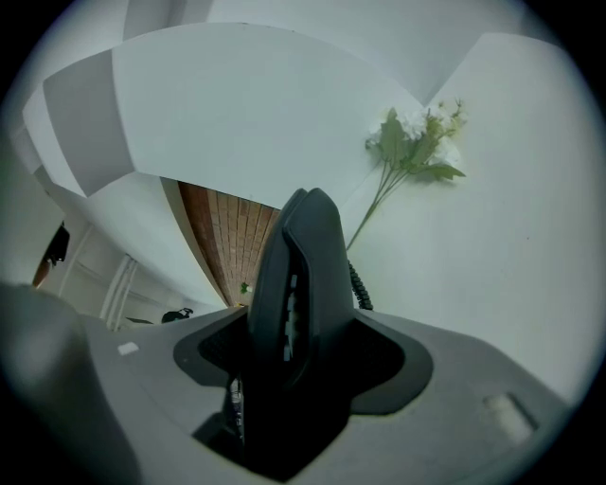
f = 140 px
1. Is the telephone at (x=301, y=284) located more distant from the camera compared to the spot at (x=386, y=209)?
No.
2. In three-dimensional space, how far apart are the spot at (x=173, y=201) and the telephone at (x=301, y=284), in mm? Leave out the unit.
736
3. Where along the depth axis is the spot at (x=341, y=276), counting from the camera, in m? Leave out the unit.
0.098
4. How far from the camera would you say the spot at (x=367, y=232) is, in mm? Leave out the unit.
329
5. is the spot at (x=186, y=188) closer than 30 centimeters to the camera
No.
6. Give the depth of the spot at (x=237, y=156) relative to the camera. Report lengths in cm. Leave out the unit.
30.8
